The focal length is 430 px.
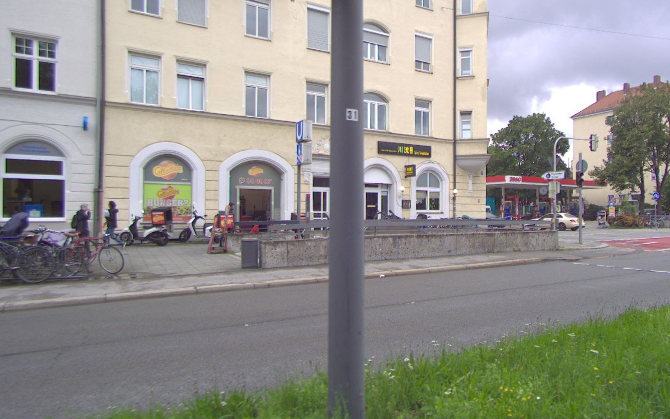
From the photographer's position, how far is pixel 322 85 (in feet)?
7.34

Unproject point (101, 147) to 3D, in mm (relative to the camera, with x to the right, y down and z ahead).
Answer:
(-8824, -2264, 16899)

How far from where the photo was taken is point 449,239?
1403 cm

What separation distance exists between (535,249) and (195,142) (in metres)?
13.9

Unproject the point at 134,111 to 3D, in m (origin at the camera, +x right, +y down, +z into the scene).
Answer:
(-7.85, -3.72, 17.41)

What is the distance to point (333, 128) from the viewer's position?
2206 mm

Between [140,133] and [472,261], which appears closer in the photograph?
[472,261]

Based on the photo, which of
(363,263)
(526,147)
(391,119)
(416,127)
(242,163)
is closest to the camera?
(363,263)

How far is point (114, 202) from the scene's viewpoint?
55.9ft

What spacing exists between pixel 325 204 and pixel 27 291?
8.34m

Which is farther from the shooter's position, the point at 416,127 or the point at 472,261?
the point at 416,127

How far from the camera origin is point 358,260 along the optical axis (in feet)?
38.9

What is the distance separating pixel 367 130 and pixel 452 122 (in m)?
5.83

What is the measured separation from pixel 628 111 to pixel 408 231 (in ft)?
133

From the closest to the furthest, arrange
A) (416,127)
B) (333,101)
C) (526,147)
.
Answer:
(333,101) → (416,127) → (526,147)

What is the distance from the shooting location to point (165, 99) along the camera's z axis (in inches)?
704

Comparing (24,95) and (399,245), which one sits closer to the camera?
(399,245)

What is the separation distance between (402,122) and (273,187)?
8025 millimetres

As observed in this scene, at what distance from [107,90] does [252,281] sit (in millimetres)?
11848

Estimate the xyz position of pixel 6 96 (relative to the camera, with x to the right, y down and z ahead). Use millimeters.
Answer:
(-11375, -3790, 15617)

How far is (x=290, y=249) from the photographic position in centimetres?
1149

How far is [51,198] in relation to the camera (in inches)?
777

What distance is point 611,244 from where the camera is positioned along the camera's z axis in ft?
58.0
